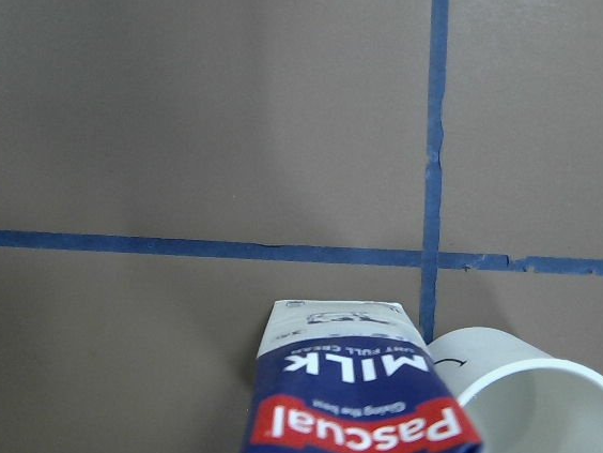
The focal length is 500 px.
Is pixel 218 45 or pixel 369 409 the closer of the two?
pixel 369 409

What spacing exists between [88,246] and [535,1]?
301 millimetres

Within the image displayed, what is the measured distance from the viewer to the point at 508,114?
29.5 centimetres

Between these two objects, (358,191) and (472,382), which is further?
(358,191)

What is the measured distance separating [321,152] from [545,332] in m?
0.173

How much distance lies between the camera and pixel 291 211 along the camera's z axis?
29.6cm

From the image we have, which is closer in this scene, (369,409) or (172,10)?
(369,409)

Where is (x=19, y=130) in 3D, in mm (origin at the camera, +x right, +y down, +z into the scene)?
(-165, -56, 295)

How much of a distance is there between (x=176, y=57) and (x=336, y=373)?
0.209m

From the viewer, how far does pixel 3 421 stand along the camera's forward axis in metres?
0.297

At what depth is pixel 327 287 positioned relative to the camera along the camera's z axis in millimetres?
296

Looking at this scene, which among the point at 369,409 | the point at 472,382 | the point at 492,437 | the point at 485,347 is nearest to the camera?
the point at 369,409

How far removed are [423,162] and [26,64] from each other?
0.786 ft

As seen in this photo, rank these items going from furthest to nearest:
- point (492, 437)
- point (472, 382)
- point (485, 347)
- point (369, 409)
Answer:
point (492, 437) > point (485, 347) > point (472, 382) > point (369, 409)

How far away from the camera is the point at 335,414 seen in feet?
0.512

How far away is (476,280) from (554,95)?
118 mm

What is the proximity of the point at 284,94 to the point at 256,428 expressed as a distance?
200 millimetres

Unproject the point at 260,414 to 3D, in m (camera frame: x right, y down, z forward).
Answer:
(-0.013, 0.061, 0.159)

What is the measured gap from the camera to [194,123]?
295 millimetres

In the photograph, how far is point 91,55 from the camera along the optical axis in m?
0.295

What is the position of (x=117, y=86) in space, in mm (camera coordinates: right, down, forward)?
(-108, -82, 295)

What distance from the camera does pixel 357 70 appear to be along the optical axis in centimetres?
29.4

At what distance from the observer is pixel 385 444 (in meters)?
0.144
